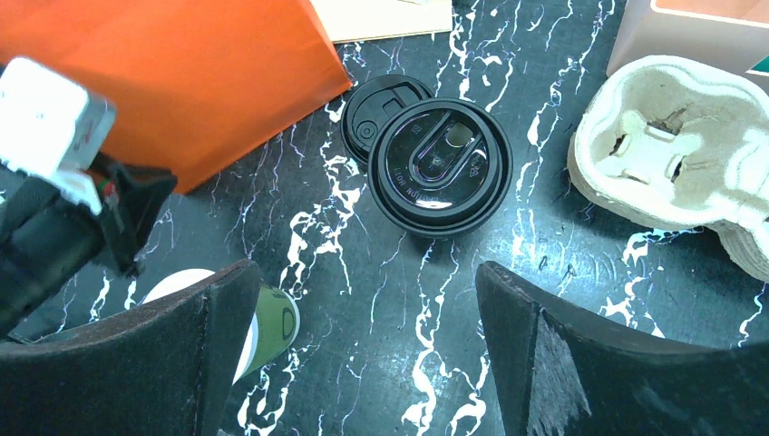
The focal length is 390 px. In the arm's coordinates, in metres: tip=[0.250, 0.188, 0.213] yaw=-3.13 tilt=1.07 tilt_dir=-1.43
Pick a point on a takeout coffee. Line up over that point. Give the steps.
Takeout coffee: pixel (440, 167)
Going straight down, the gripper lands at: (428, 283)
Offset right in the image ≈ 0.024 m
Offset up in the image ≈ 0.064 m
Image right, in the arm's axes = (cos(yaw), sin(yaw)) = (cos(-3.13), sin(-3.13)) = (-1.000, -0.012)
Image up, in the arm's axes = (-sin(yaw), cos(yaw)) = (0.012, -1.000)
Move = offset right × image right + offset up × image up = 0.024 × (-1.000, -0.012) + 0.064 × (0.012, -1.000) = (-0.023, -0.064) m
Goal = tip + move = (0.250, 0.188) + (-0.023, -0.064) = (0.227, 0.124) m
Distance to move = √((-0.023)² + (-0.064)²) = 0.068 m
Lined up already (within 0.02 m)? 0.068 ≥ 0.02, so no
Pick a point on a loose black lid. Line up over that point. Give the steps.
Loose black lid: pixel (384, 104)
Going straight down, the gripper lands at: (428, 283)
Offset right in the image ≈ -0.027 m
Offset up in the image ≈ 0.149 m
Image right, in the arm's axes = (cos(yaw), sin(yaw)) = (cos(-3.13), sin(-3.13)) = (-1.000, -0.012)
Image up, in the arm's axes = (-sin(yaw), cos(yaw)) = (0.012, -1.000)
Move = offset right × image right + offset up × image up = -0.027 × (-1.000, -0.012) + 0.149 × (0.012, -1.000) = (0.029, -0.149) m
Goal = tip + move = (0.250, 0.188) + (0.029, -0.149) = (0.279, 0.039) m
Distance to move = √(0.029² + (-0.149)²) = 0.152 m
Lined up already (within 0.02 m)? 0.152 ≥ 0.02, so no
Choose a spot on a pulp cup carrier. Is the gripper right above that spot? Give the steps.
Pulp cup carrier: pixel (672, 154)
Going straight down, the gripper lands at: (428, 283)
Offset right in the image ≈ 0.187 m
Offset up in the image ≈ 0.090 m
Image right, in the arm's axes = (cos(yaw), sin(yaw)) = (cos(-3.13), sin(-3.13)) = (-1.000, -0.012)
Image up, in the arm's axes = (-sin(yaw), cos(yaw)) = (0.012, -1.000)
Move = offset right × image right + offset up × image up = 0.187 × (-1.000, -0.012) + 0.090 × (0.012, -1.000) = (-0.186, -0.092) m
Goal = tip + move = (0.250, 0.188) + (-0.186, -0.092) = (0.064, 0.096) m
Distance to move = √((-0.186)² + (-0.092)²) = 0.208 m
Lined up (within 0.02 m)? 0.208 ≥ 0.02, so no
